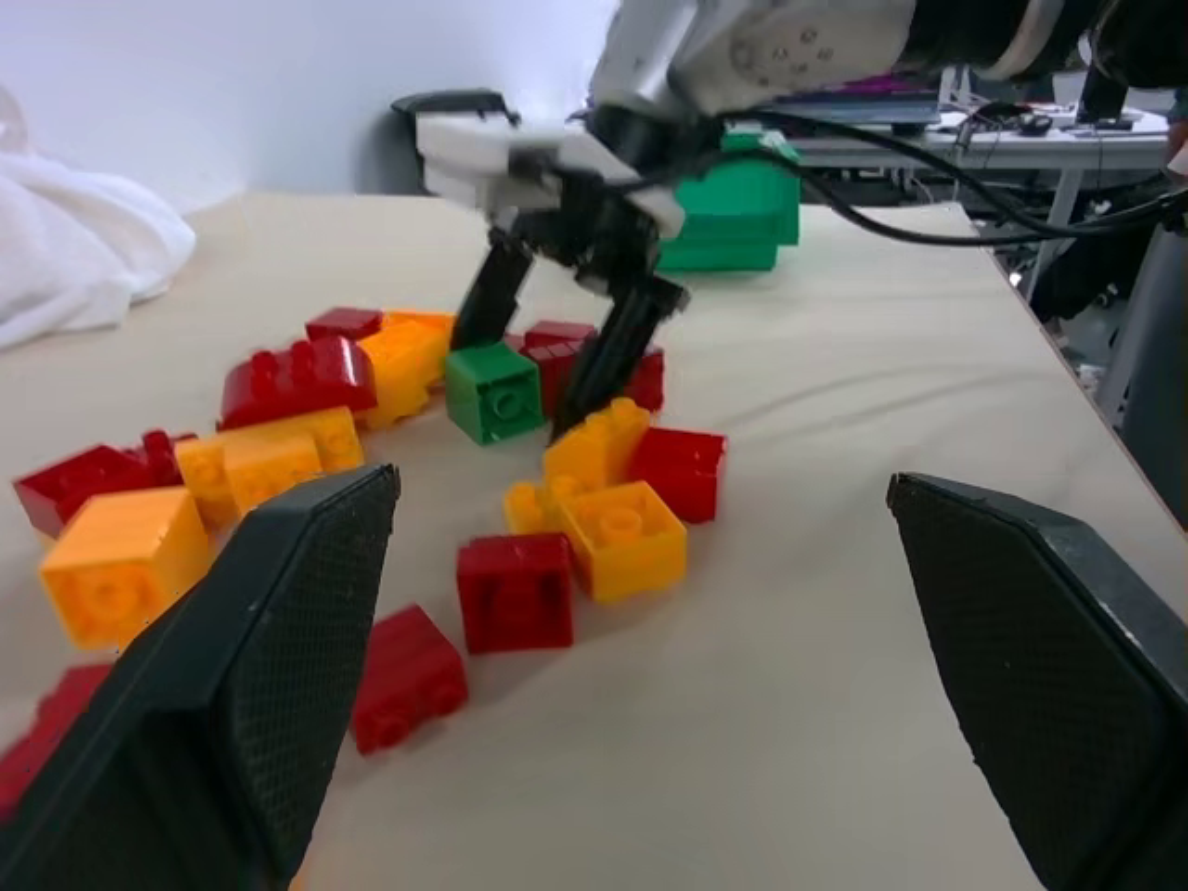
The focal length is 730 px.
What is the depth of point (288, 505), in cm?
8.0
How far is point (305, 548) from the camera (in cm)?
7.2
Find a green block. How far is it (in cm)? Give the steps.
Location: (492, 385)
Edge pixels: (485, 348), (500, 439)
Apparent span = sqrt((500 - 485)^2 + (439 - 348)^2) = 92 px
Real span: about 4.1 cm
Distance = focal length * real span / apparent span = 730 * 4.1 / 92 = 32.5 cm
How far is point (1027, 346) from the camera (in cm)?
38.9
